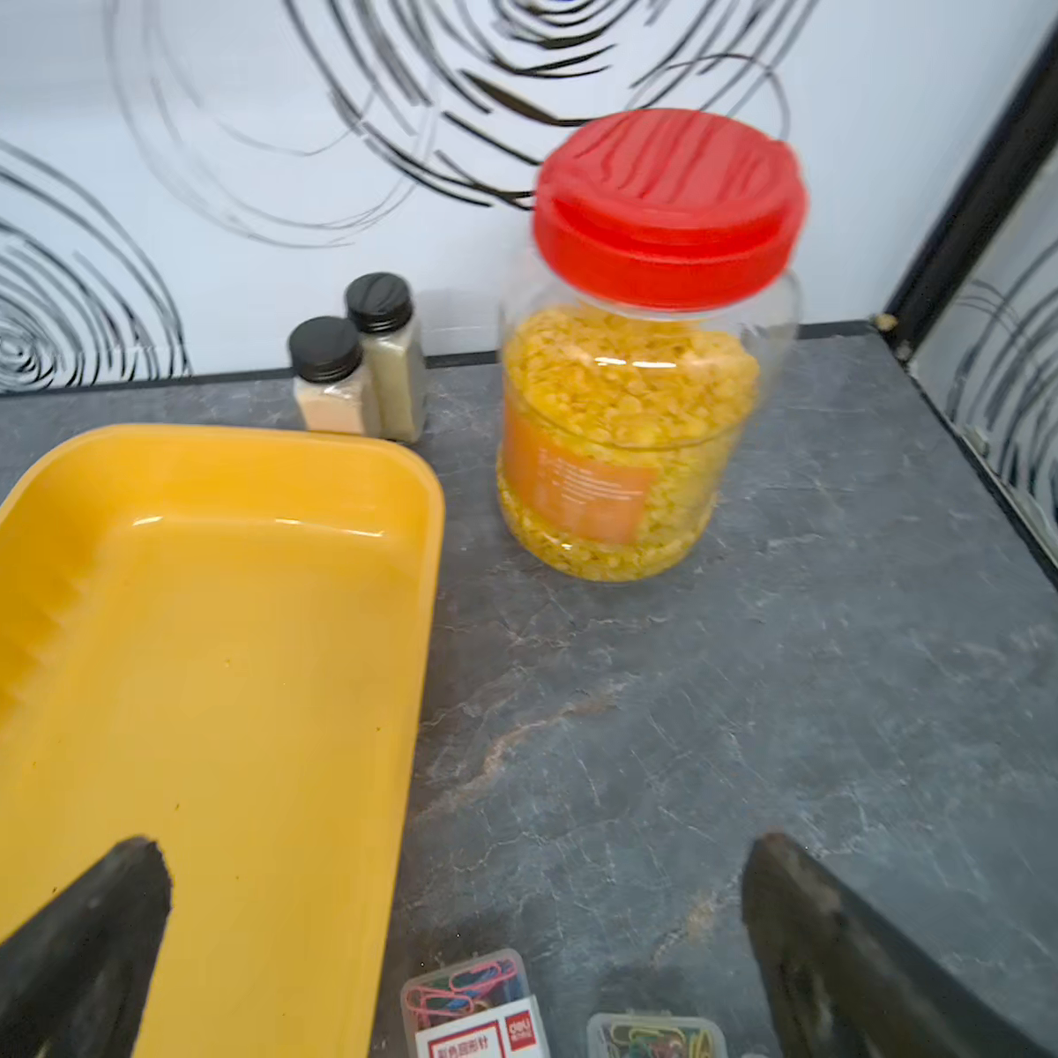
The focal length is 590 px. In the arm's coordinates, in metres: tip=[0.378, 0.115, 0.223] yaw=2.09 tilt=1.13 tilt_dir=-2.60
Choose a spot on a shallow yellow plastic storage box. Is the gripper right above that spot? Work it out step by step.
Shallow yellow plastic storage box: pixel (159, 670)
Going straight down, the gripper lands at: (478, 967)
Gap right in the image: about -0.182 m
Gap up in the image: about 0.131 m
Image right, in the arm's axes = (cos(yaw), sin(yaw)) = (cos(2.09), sin(2.09)) = (-0.496, 0.868)
Image up, in the arm's axes = (-sin(yaw), cos(yaw)) = (-0.868, -0.496)
Move = gap right * image right + gap up * image up = -0.182 * (-0.496, 0.868) + 0.131 * (-0.868, -0.496) = (-0.023, -0.223) m
Goal = tip + move = (0.378, 0.115) + (-0.023, -0.223) = (0.355, -0.108) m
Distance to move = sqrt((-0.023)^2 + (-0.223)^2) = 0.224 m
Lined up (within 0.02 m)? 0.224 >= 0.02, so no
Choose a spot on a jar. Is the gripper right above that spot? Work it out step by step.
Jar: pixel (646, 328)
Going straight down, the gripper lands at: (478, 967)
Gap right in the image: about 0.076 m
Gap up in the image: about 0.195 m
Image right, in the arm's axes = (cos(yaw), sin(yaw)) = (cos(2.09), sin(2.09)) = (-0.496, 0.868)
Image up, in the arm's axes = (-sin(yaw), cos(yaw)) = (-0.868, -0.496)
Move = gap right * image right + gap up * image up = 0.076 * (-0.496, 0.868) + 0.195 * (-0.868, -0.496) = (-0.207, -0.031) m
Goal = tip + move = (0.378, 0.115) + (-0.207, -0.031) = (0.171, 0.084) m
Distance to move = sqrt((-0.207)^2 + (-0.031)^2) = 0.209 m
Lined up (within 0.02 m)? 0.209 >= 0.02, so no
